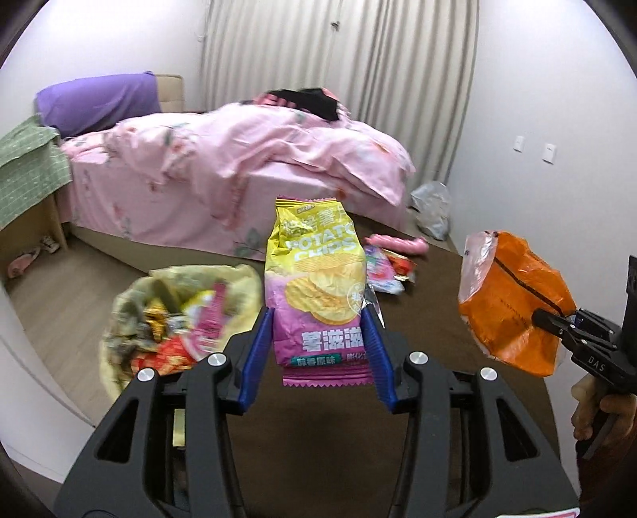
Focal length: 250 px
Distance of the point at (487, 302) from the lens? 16.3 centimetres.
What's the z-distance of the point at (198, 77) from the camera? 196.2 centimetres.
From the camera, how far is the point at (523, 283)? 17.1 centimetres.
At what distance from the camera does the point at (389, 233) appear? 55.9 centimetres.
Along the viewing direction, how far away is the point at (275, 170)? 60.2 centimetres.
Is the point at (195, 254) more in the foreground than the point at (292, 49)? Yes.
